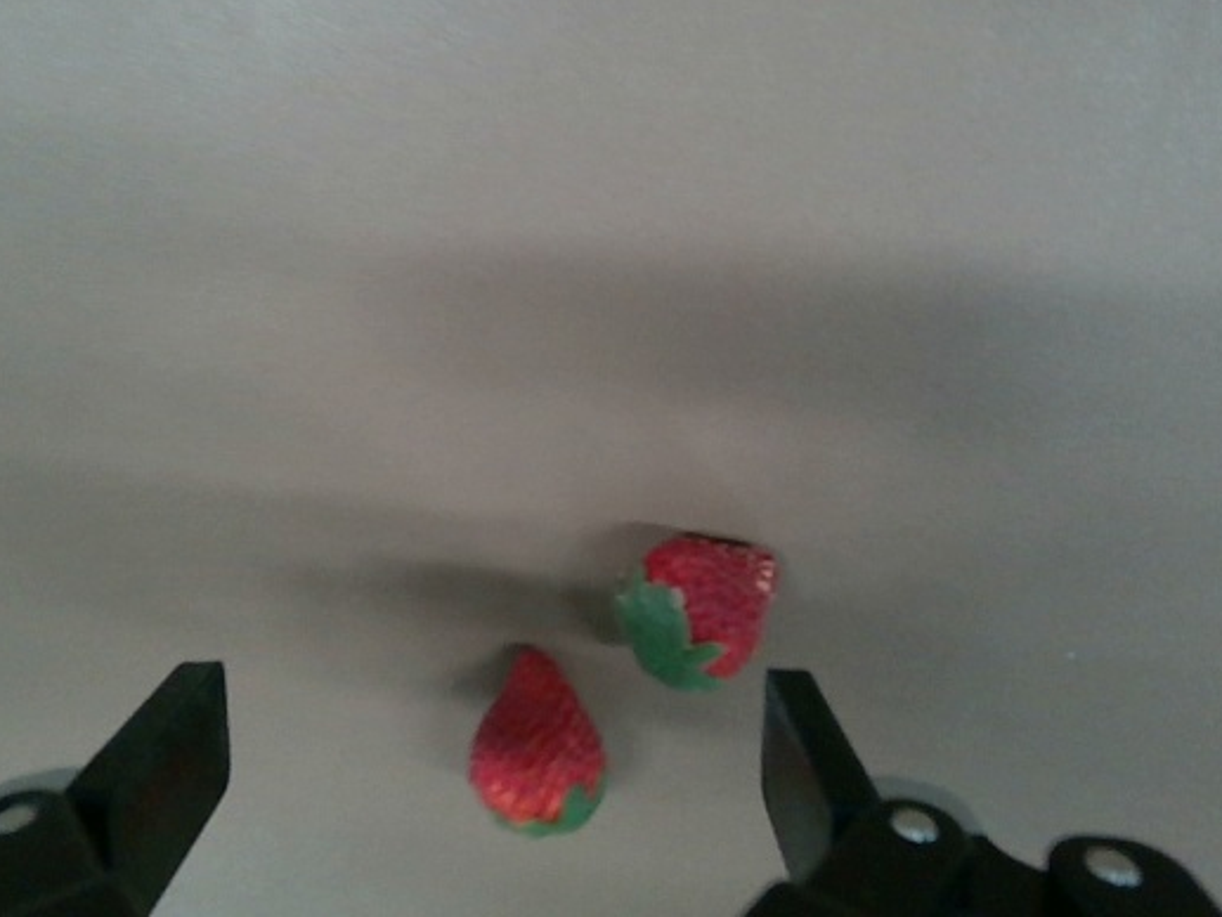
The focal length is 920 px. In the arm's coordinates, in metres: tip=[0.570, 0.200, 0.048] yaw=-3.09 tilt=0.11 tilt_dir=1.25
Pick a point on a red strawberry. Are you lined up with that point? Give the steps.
Red strawberry: pixel (540, 752)
Going straight down, the gripper lands at: (523, 565)
Gap right in the image ≈ 0.004 m
Gap up in the image ≈ -0.031 m
Image right, in the arm's axes = (cos(yaw), sin(yaw)) = (cos(-3.09), sin(-3.09)) = (-0.999, -0.052)
Image up, in the arm's axes = (-sin(yaw), cos(yaw)) = (0.052, -0.999)
Move = gap right × image right + gap up × image up = 0.004 × (-0.999, -0.052) + (-0.031) × (0.052, -0.999) = (-0.006, 0.031) m
Target = tip + move = (0.570, 0.200) + (-0.006, 0.031) = (0.564, 0.231) m
Distance to move = √((-0.006)² + 0.031²) = 0.032 m
Lined up (within 0.02 m)? 0.032 ≥ 0.02, so no
